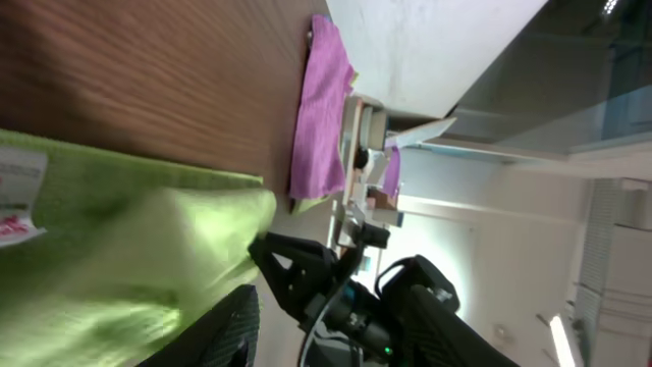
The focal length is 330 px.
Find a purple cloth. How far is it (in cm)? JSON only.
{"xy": [322, 112], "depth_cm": 54.5}
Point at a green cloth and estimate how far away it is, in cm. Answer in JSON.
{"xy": [137, 260], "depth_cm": 18.4}
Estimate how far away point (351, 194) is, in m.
1.39
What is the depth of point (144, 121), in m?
0.19
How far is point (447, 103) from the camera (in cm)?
130.0
